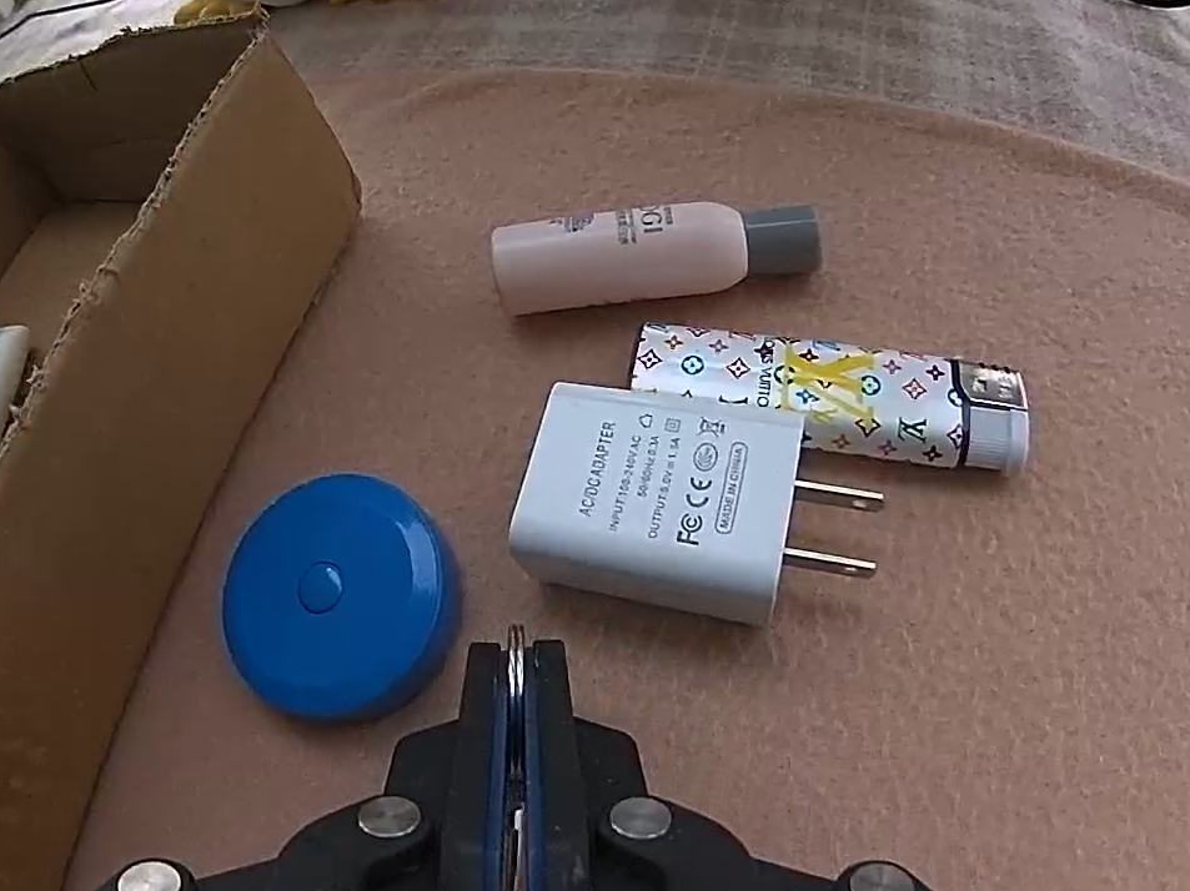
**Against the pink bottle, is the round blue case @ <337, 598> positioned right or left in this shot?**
left

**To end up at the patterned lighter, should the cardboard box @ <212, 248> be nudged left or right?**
right

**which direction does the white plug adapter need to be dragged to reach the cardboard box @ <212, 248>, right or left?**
left

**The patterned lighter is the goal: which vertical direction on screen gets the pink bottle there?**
down

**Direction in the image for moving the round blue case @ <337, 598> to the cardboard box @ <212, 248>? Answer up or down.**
up

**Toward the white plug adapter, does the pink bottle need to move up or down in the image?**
down

